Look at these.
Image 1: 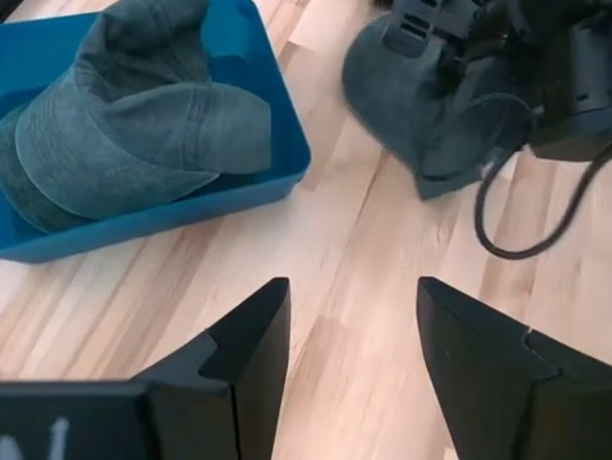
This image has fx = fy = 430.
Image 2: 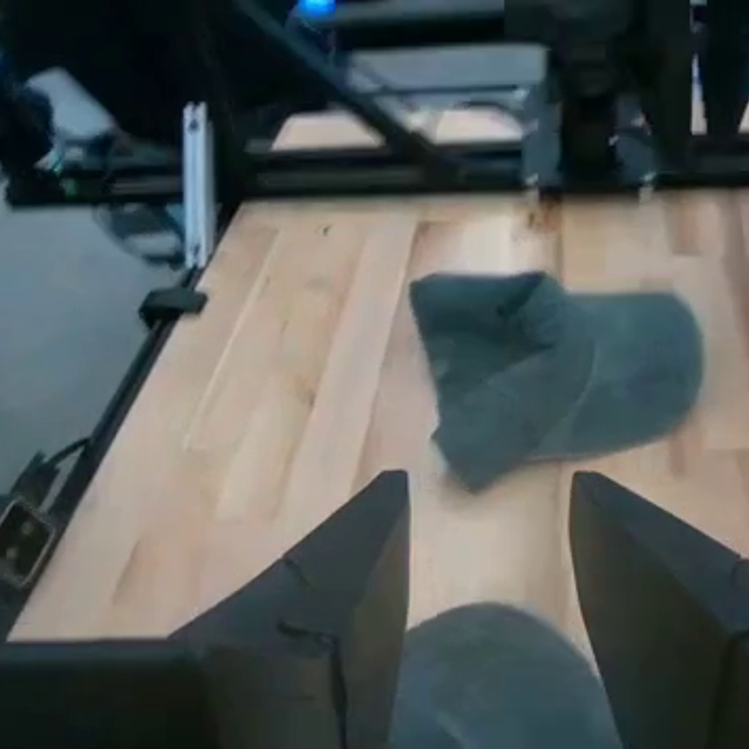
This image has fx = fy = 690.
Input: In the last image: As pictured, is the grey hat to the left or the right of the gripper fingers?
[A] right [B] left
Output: A
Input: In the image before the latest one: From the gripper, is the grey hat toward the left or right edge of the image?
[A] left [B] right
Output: A
